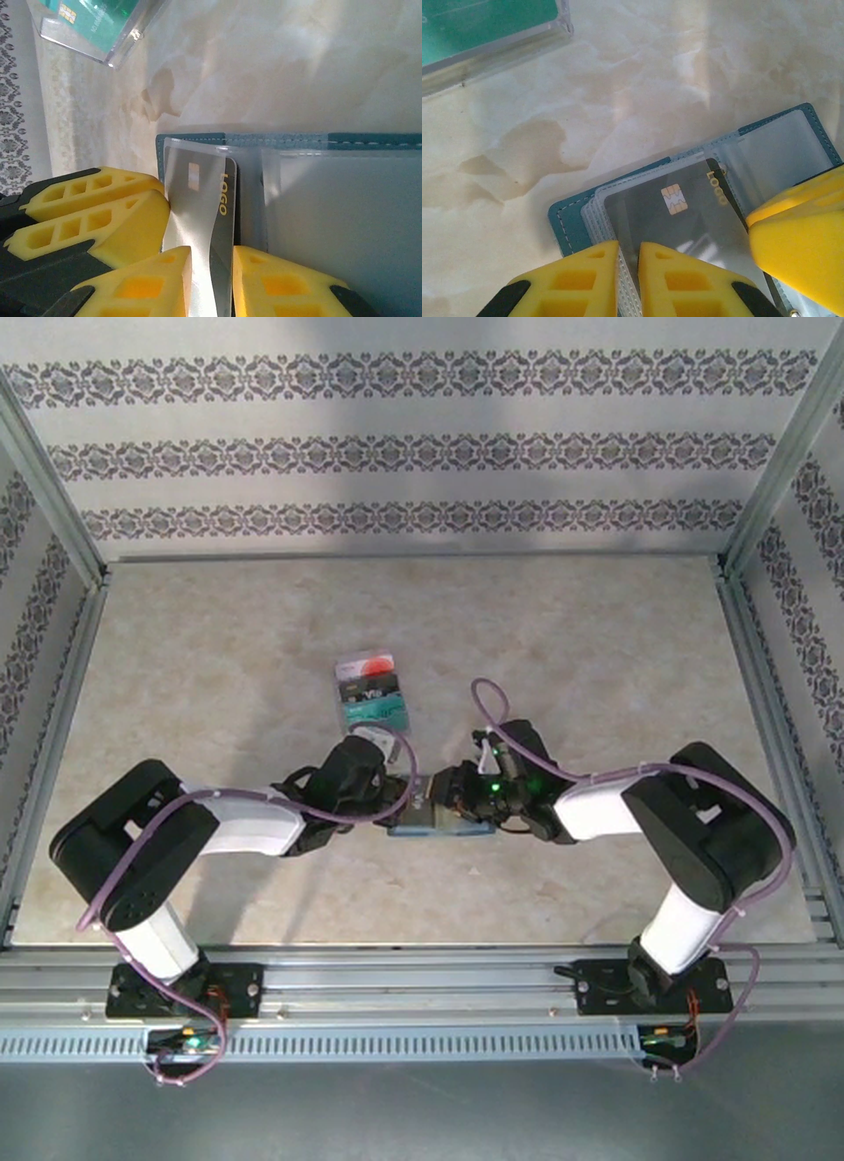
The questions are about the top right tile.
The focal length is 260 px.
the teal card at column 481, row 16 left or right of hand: left
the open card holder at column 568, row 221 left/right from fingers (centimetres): 2.4 to the left
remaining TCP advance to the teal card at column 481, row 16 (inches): 1.5
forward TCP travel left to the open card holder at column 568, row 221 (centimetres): 0.9
